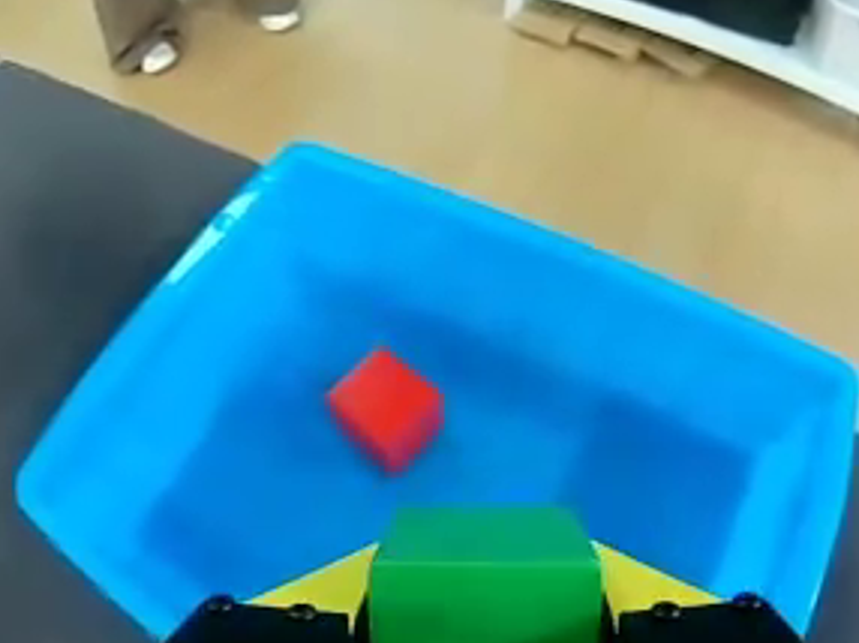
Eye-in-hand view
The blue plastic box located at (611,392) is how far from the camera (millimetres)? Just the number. 253
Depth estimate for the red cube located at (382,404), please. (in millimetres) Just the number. 219
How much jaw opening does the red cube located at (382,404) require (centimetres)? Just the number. 3.7
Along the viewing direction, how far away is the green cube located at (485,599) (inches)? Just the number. 3.6
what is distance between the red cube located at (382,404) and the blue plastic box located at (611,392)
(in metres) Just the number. 0.092
